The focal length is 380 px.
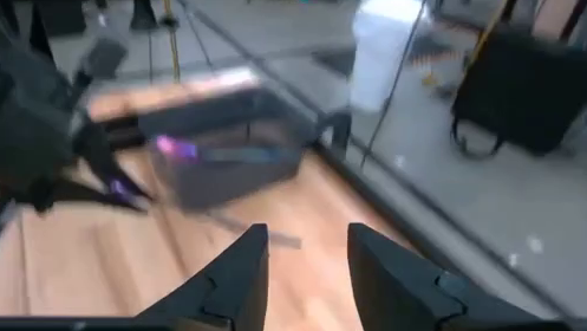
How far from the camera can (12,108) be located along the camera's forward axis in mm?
201

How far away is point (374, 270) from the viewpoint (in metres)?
0.086

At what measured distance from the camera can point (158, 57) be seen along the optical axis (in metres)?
2.784

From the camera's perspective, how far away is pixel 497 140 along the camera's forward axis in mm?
2211

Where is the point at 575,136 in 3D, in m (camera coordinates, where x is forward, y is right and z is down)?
(2.389, 1.718, -0.176)

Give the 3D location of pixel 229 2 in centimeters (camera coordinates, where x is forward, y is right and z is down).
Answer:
(397.2, -66.7, -168.7)

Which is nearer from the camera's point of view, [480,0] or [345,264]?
[345,264]

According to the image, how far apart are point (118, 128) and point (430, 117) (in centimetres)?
220.3

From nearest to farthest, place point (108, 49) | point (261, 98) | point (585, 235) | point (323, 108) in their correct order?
point (108, 49), point (261, 98), point (585, 235), point (323, 108)

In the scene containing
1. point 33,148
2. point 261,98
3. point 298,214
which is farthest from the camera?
point 261,98

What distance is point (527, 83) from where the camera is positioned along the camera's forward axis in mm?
2037

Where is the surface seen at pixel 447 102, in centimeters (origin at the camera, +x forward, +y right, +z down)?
(262.0, 102.9, -42.4)

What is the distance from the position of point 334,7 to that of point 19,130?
4.312m

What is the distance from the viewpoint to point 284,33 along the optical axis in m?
3.382

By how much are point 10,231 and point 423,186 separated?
176.0cm

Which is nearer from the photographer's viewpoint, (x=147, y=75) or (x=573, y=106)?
(x=573, y=106)

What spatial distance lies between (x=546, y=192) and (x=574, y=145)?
596 mm

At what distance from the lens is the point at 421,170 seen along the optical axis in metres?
1.987

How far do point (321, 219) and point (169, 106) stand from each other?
318 millimetres

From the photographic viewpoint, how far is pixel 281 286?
39.3 cm

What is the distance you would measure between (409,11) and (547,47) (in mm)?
695

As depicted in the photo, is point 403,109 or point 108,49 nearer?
point 108,49

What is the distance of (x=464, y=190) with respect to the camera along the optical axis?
189.3 centimetres
